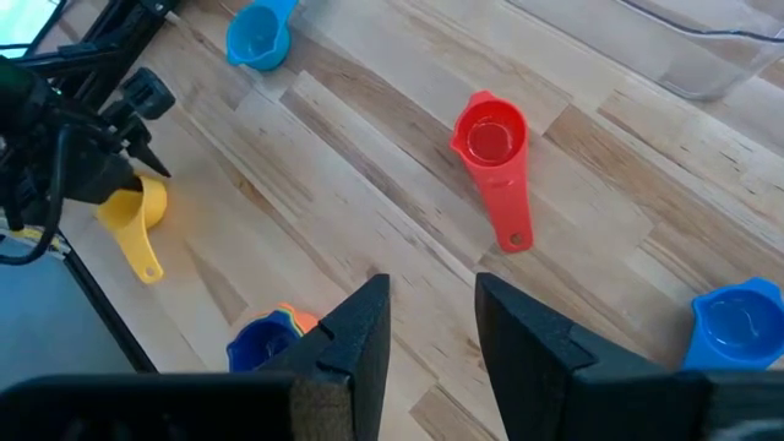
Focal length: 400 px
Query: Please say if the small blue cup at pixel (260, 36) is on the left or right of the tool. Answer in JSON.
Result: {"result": "left"}
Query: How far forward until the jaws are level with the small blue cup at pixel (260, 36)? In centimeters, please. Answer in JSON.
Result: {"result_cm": 38.2}
